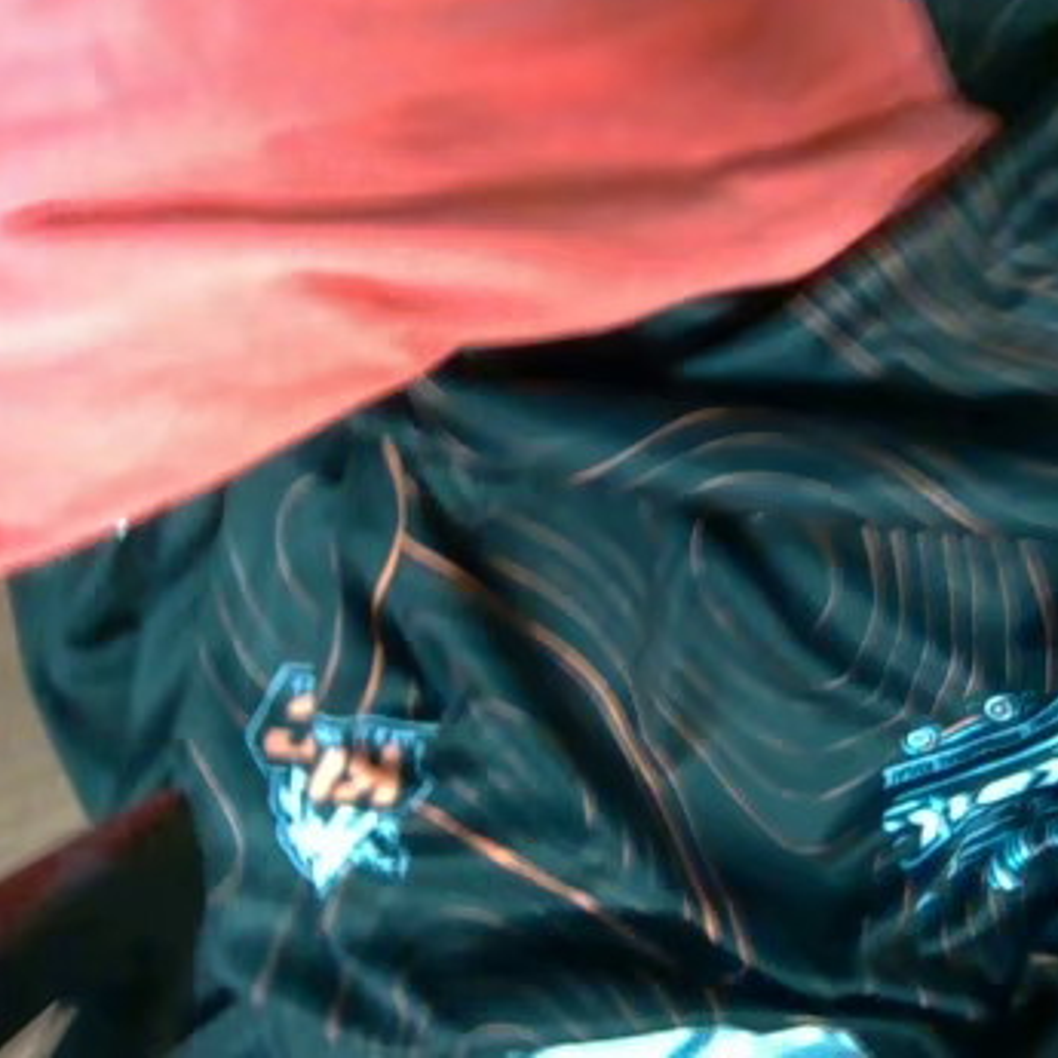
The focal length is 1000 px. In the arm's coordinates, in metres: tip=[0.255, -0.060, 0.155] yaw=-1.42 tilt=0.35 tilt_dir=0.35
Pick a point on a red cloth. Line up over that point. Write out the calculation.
Red cloth: at (136, 194)
Spot straight below the gripper: (723, 577)
Offset right in the image ≈ -0.157 m
Offset up in the image ≈ 0.102 m
Image right, in the arm's axes = (cos(yaw), sin(yaw)) = (cos(-1.42), sin(-1.42)) = (0.150, -0.989)
Image up, in the arm's axes = (-sin(yaw), cos(yaw)) = (0.989, 0.150)
Move = offset right × image right + offset up × image up = -0.157 × (0.150, -0.989) + 0.102 × (0.989, 0.150) = (0.077, 0.171) m
New position = tip + move = (0.255, -0.060) + (0.077, 0.171) = (0.332, 0.111) m
Length of the move = √(0.077² + 0.171²) = 0.188 m
Already lined up (within 0.02 m)? 0.188 ≥ 0.02, so no
